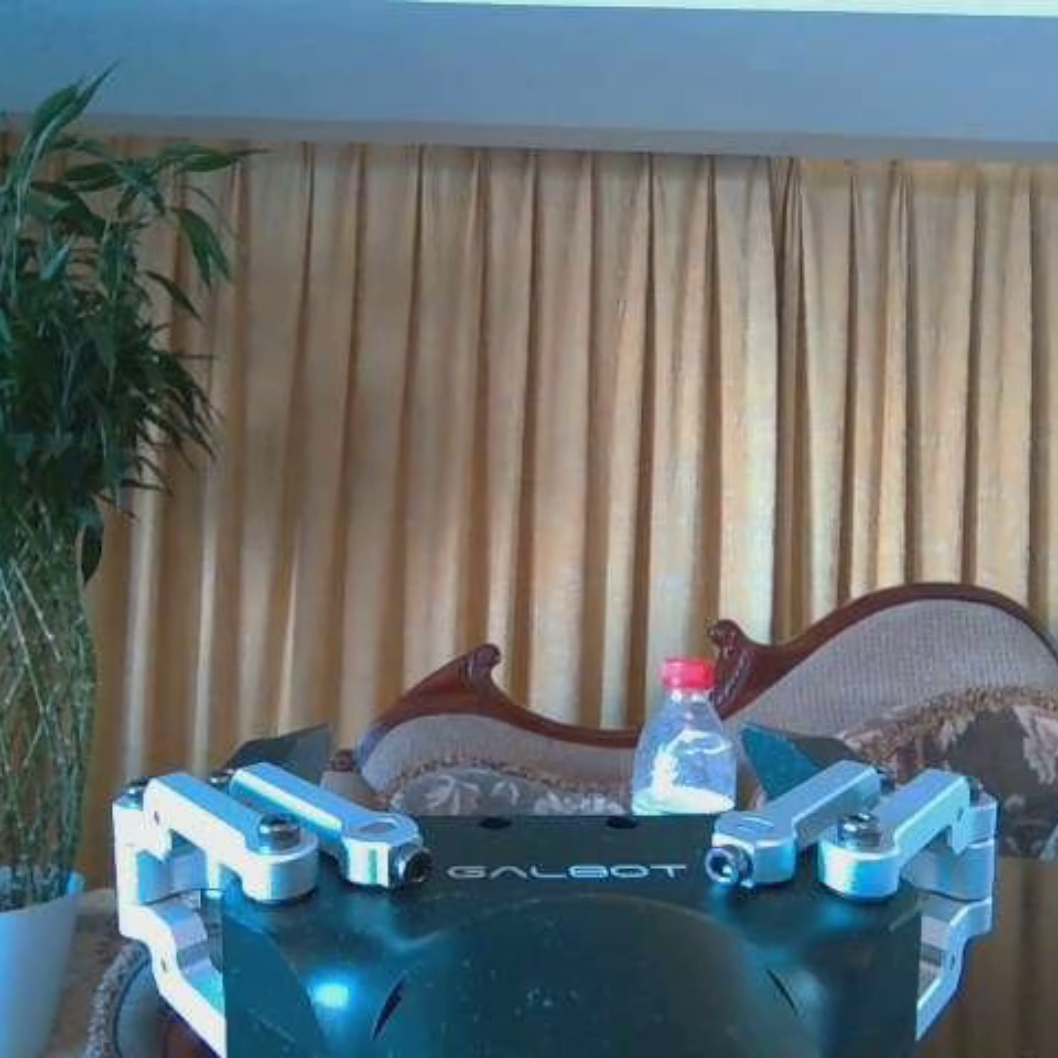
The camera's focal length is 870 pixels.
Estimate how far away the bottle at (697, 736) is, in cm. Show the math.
Real size ≈ 5.5 cm
Edges: (642, 736), (728, 736)
Size in pixels = 728 − 642 = 86 px
Distance from the camera = focal length × real size ÷ size in pixels = 870 × 5.5 ÷ 86 = 55.6 cm
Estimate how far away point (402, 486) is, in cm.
260.3
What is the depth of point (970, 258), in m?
2.629
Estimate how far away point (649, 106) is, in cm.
227.0
